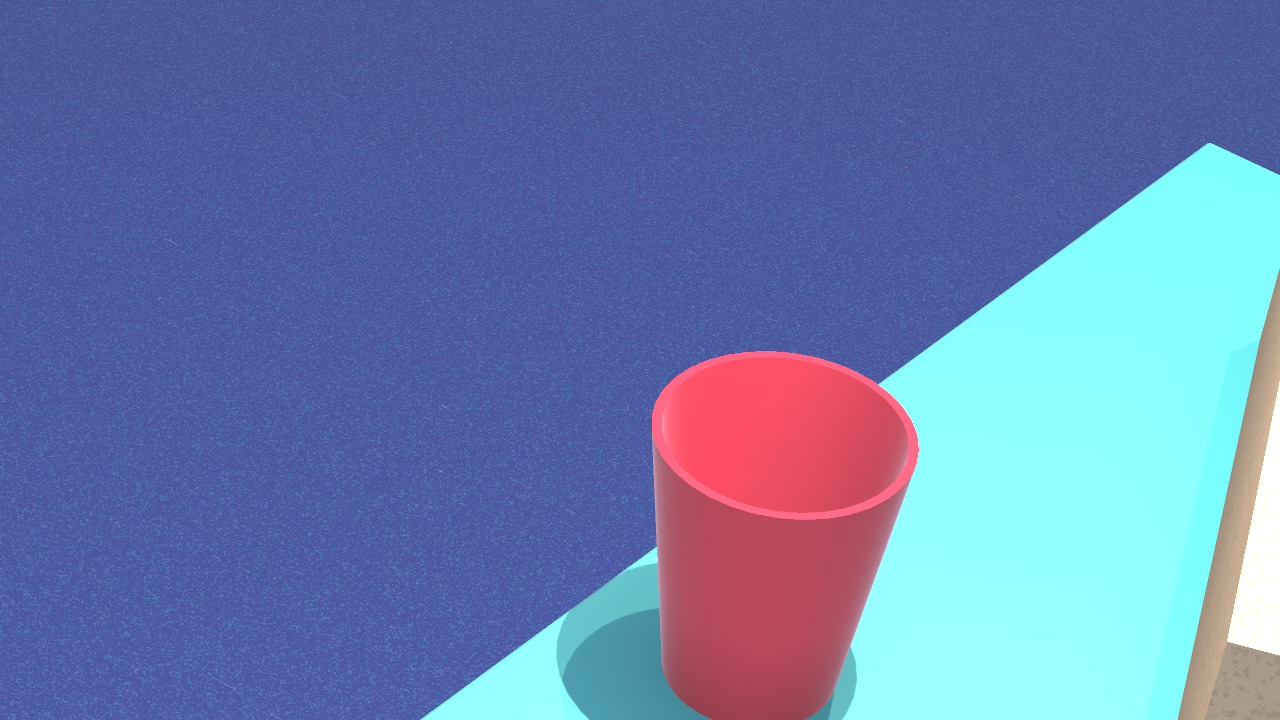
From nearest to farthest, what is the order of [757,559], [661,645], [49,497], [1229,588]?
[1229,588], [757,559], [661,645], [49,497]

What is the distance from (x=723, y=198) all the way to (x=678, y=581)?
196.6 cm

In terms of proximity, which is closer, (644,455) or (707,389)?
(707,389)

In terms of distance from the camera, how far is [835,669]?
34.82 inches

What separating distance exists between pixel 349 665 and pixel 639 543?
28.5 centimetres

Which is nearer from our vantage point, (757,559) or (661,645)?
(757,559)

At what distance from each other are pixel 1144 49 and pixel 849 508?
2381mm

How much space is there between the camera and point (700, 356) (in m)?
2.60

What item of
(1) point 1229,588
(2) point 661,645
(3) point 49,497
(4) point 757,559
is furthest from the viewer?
(3) point 49,497

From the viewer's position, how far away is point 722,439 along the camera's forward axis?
0.89 metres

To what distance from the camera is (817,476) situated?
2.945ft

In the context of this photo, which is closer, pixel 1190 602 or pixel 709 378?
pixel 709 378

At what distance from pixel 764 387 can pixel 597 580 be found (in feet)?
4.81

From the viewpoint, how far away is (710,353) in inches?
102.53

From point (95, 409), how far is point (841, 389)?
166.7cm

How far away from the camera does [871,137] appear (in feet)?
9.60

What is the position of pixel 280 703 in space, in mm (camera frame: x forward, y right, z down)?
(2193, -277, 265)

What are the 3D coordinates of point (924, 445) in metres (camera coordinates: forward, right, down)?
(1.009, 0.101, 0.030)

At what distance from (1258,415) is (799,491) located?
145 millimetres

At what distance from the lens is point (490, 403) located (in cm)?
251.6

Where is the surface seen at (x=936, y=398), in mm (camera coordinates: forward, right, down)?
(1031, 108, 14)

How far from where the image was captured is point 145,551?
2.32m

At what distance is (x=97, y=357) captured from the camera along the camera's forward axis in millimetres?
2518
